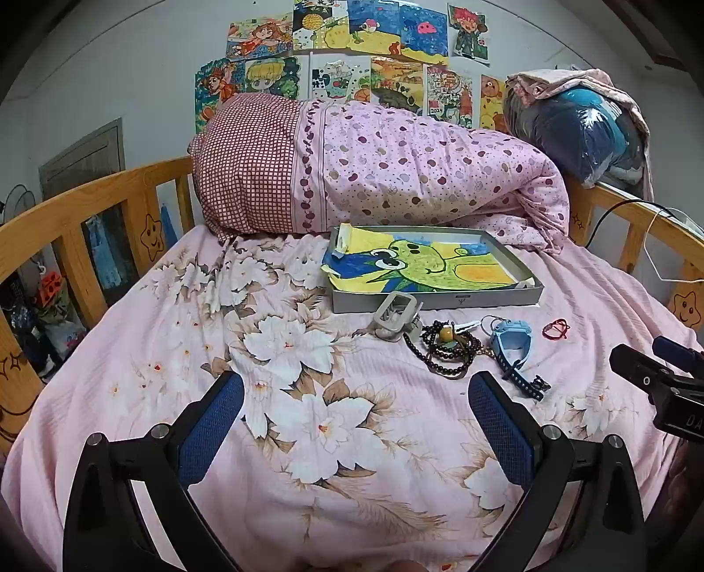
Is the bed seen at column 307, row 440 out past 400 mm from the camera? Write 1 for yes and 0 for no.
0
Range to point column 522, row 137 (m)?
0.689 m.
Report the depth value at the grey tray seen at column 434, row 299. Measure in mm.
360 mm.
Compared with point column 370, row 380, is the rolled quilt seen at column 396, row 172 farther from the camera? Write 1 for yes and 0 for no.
1
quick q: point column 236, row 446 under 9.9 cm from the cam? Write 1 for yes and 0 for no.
0
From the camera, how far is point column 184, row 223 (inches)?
24.7 in.
